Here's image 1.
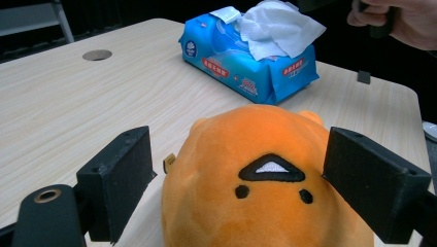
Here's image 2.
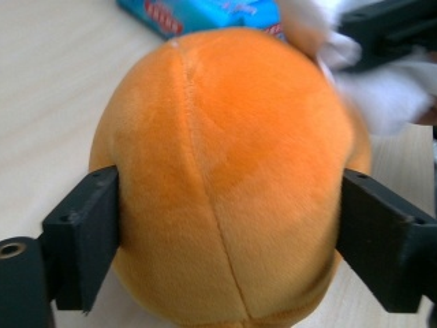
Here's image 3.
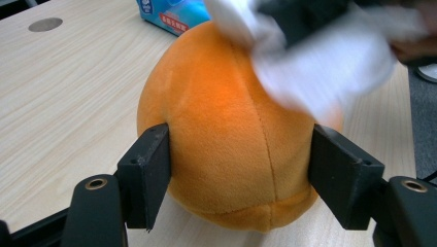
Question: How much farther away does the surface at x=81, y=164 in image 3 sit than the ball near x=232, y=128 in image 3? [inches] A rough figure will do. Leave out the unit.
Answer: 4

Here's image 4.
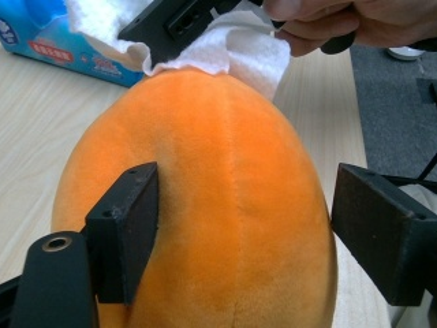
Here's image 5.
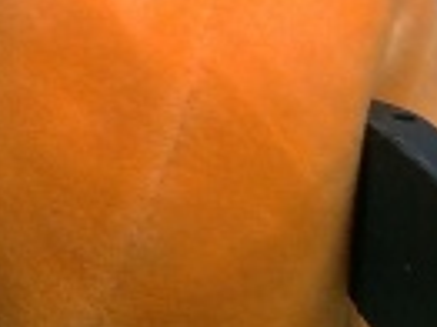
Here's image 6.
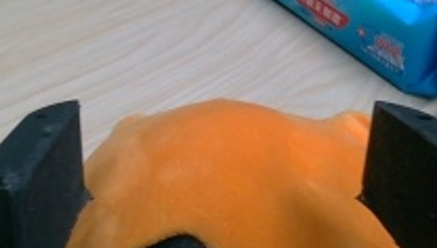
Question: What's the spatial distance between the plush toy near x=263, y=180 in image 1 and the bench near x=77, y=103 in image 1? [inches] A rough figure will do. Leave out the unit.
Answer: 12

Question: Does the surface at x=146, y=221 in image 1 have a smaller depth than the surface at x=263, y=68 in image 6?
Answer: Yes.

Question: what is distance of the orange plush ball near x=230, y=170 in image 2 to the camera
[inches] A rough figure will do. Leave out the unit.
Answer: 3

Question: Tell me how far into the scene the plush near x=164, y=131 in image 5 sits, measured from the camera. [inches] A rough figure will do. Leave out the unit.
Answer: 3

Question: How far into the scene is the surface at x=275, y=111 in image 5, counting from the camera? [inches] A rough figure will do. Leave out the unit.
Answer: 3

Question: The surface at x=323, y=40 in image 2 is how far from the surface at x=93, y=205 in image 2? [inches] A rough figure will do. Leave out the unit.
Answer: 3

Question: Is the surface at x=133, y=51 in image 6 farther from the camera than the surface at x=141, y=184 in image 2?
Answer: Yes.

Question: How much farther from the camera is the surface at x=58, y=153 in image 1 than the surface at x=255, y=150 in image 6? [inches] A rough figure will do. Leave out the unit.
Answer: 5

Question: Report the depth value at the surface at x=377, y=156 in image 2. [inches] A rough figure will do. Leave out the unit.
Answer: 11

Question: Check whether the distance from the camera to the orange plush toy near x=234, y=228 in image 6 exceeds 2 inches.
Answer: Yes.

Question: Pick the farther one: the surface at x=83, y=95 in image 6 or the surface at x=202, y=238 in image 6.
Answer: surface at x=83, y=95 in image 6

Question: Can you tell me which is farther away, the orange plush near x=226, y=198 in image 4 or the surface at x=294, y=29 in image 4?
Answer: surface at x=294, y=29 in image 4

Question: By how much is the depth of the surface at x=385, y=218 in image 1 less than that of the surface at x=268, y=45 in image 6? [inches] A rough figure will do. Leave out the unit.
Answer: 11

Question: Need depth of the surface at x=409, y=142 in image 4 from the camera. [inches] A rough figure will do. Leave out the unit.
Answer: 41

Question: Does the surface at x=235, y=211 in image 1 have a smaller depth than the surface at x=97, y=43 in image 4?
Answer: Yes.

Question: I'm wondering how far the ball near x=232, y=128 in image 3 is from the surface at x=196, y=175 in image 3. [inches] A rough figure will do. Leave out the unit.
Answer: 1

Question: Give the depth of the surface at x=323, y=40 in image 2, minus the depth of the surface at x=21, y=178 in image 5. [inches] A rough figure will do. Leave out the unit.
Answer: 1

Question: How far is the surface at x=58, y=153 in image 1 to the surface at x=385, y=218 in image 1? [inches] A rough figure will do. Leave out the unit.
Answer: 11

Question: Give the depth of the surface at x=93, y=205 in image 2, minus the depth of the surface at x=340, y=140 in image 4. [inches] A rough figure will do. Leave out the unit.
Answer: -6

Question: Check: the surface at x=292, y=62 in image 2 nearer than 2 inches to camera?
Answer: No.

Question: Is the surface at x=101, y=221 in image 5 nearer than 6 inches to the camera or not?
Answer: Yes.

